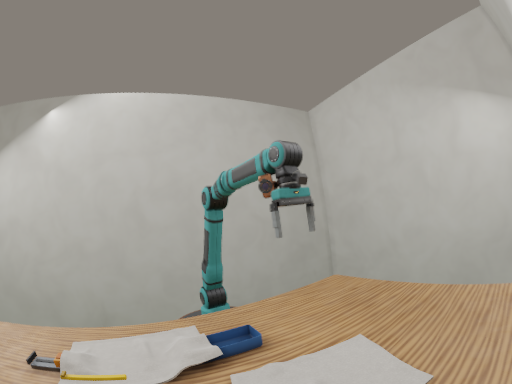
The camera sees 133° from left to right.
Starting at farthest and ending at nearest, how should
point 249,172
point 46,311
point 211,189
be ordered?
point 46,311 → point 211,189 → point 249,172

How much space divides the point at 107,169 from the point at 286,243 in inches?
82.61

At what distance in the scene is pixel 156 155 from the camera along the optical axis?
2.017 metres

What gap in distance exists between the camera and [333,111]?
2.640m

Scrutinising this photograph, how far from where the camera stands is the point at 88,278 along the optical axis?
1.505m

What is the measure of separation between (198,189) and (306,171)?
56.80 inches

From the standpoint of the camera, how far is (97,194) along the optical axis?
1.689 m

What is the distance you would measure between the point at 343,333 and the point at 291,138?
103.43 inches

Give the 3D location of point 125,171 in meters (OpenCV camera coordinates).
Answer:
(-1.253, -0.197, 1.850)

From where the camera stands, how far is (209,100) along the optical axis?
238.4cm

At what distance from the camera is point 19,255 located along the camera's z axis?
116.4 cm

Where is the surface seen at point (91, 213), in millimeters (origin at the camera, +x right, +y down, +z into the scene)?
(-1524, 199, 1634)

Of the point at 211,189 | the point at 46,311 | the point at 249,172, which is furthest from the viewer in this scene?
the point at 46,311

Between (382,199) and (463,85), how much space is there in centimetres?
146.5

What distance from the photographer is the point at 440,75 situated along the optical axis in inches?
51.89

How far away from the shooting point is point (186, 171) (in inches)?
84.04

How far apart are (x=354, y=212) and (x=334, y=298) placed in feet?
6.538

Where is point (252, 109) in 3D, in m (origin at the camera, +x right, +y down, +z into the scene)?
(-0.044, -1.037, 2.633)

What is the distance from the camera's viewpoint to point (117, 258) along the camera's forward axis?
66.19 inches

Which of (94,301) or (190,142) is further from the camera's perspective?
(190,142)

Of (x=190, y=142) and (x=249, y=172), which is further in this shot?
(x=190, y=142)

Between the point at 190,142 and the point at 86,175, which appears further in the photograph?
the point at 190,142

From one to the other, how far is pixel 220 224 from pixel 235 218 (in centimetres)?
120.9
